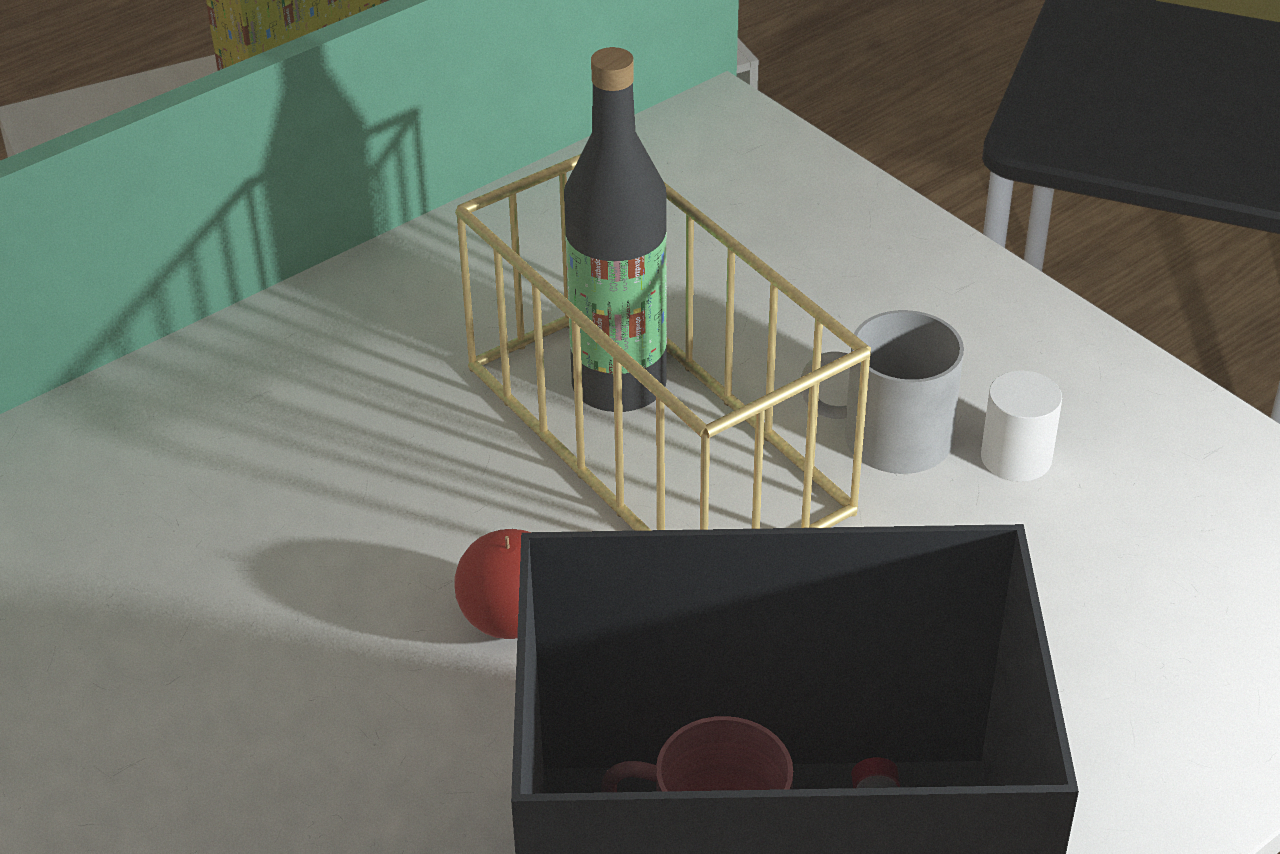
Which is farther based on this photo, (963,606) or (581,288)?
(581,288)

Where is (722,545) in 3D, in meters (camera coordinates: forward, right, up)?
(1.285, 0.049, -0.071)

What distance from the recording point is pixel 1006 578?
130.8cm

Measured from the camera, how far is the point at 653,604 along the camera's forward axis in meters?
1.319

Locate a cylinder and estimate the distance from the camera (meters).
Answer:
[1021,425], 1.589 meters

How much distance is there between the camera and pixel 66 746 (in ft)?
4.746

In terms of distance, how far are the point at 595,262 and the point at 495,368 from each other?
0.177m

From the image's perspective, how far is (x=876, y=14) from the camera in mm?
3623

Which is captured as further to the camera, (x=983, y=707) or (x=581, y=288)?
(x=581, y=288)

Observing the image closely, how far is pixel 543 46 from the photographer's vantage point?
1.871m

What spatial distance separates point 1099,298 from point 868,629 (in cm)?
182.1

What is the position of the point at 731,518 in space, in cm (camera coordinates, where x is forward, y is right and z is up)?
(160.1, 6.8, -6.8)

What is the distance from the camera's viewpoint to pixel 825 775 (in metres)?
1.418

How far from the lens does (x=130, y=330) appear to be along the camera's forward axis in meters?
1.737

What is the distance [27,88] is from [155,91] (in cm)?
131.2

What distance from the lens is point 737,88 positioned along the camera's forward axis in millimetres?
2025

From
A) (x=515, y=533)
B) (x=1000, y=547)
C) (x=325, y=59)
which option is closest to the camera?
(x=1000, y=547)

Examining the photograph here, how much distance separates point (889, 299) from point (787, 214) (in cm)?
14.3
